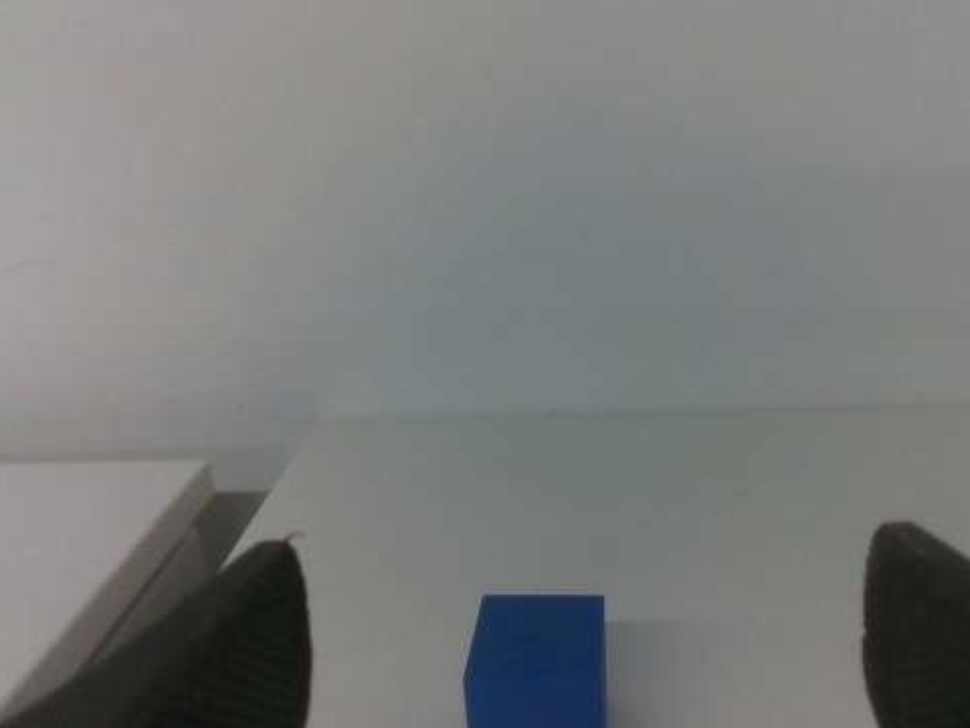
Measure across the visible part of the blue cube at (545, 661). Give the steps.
Real size ≈ 5.1 cm
Opposite edges: (469, 661), (605, 661)
Size in the image = 605 - 469 = 136 px
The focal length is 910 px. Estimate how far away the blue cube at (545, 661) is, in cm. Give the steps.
Depth = focal length * real size / size in the image = 910 * 5.1 / 136 = 34.1 cm
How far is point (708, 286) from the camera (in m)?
0.62
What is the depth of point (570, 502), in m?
0.55
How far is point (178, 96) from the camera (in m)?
0.59
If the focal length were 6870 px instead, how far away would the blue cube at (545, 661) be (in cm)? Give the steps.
Depth = focal length * real size / size in the image = 6870 * 5.1 / 136 = 257.6 cm
